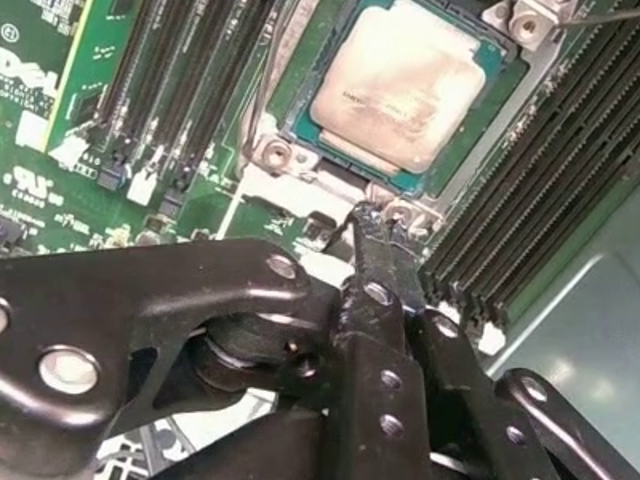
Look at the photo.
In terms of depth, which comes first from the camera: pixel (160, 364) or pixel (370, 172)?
Pixel (160, 364)
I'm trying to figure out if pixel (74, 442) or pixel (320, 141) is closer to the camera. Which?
Pixel (74, 442)
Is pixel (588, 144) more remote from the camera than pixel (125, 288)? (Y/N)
Y
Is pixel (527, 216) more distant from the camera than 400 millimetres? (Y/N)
N
